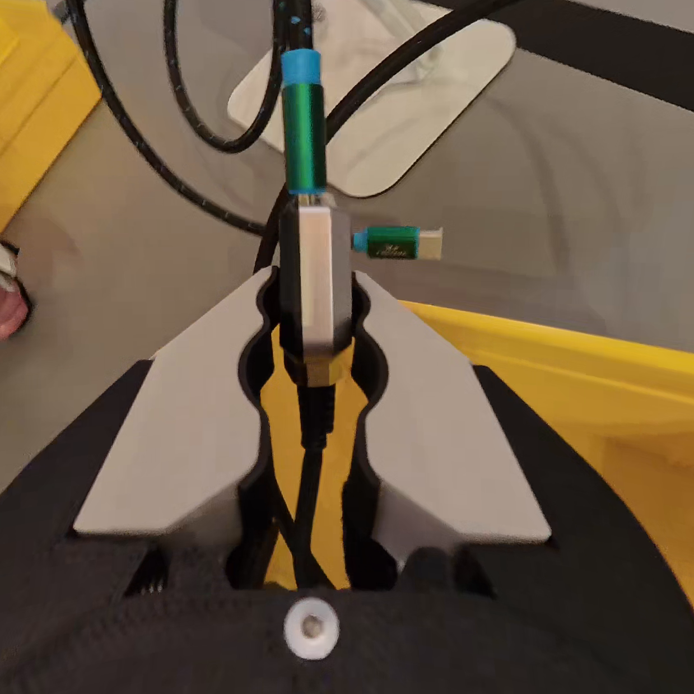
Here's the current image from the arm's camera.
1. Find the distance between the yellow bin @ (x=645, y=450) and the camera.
approximately 222 mm
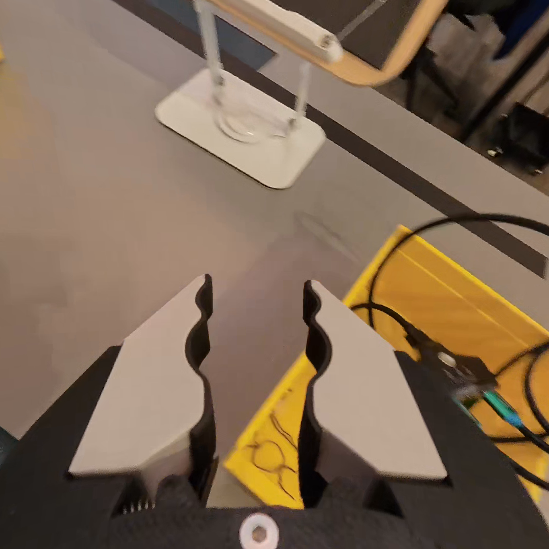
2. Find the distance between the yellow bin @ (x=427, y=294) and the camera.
approximately 387 mm
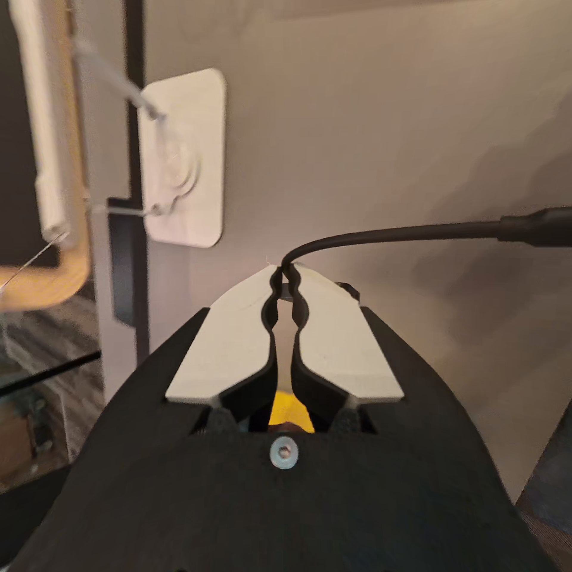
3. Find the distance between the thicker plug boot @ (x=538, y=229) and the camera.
approximately 72 mm
